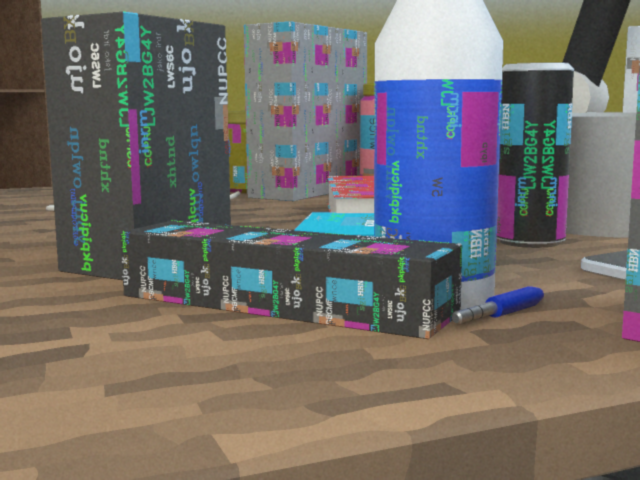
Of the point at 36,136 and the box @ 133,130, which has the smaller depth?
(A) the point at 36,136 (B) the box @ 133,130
(B) the box @ 133,130
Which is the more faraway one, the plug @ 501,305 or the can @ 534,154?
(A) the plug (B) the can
(B) the can
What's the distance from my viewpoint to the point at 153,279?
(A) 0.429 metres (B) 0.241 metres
(A) 0.429 metres
